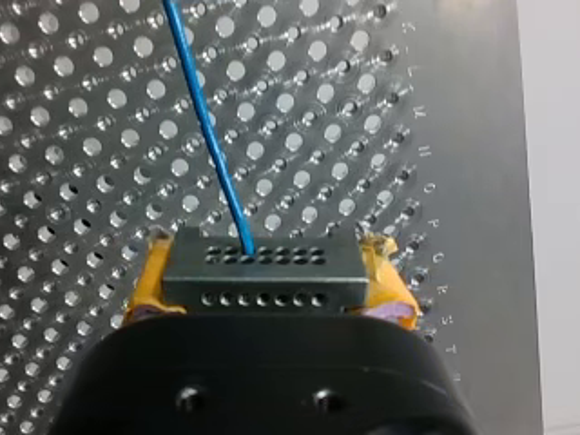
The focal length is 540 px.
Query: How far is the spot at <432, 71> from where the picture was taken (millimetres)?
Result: Roughly 262 millimetres
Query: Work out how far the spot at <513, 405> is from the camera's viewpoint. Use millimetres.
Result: Roughly 334 millimetres
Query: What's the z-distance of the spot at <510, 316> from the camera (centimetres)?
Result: Roughly 31.1 centimetres
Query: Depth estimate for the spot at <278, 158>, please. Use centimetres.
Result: Roughly 27.5 centimetres
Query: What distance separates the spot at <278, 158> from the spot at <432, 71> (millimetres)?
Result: Roughly 84 millimetres
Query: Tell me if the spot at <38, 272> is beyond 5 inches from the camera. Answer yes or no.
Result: Yes
